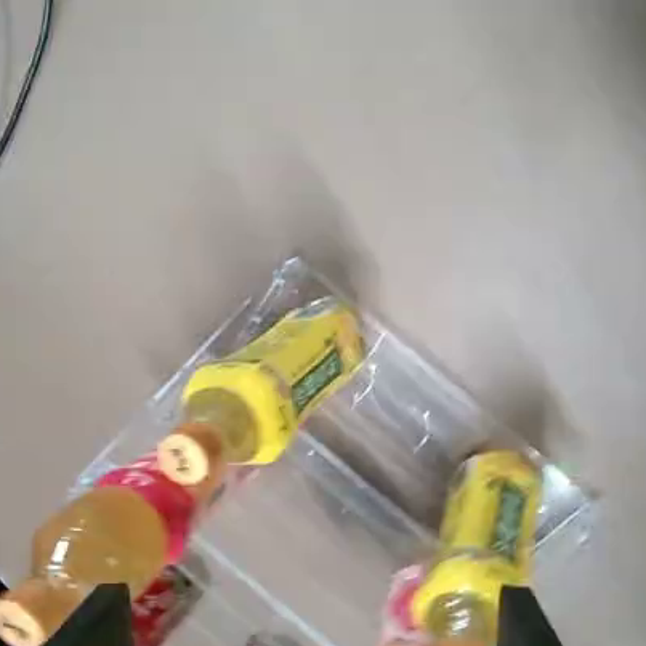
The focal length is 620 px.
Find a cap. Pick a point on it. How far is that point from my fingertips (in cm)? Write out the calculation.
Where the fingertips would meet: pixel (319, 595), depth ~ 15.6 cm
Cap: pixel (31, 609), depth ~ 28.6 cm
Ahead = object depth - fingertip depth = 28.6 - 15.6 = 13.0 cm
Right of the fingertips ~ -14.0 cm
Down from the fingertips ~ 5.0 cm
Total distance = sqrt(ahead**2 + right**2 + down**2) = sqrt(13.0**2 + (-14.0)**2 + 5.0**2) = 19.7 cm
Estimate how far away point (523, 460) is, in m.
0.486
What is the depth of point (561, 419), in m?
0.474
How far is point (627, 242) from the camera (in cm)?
41.4
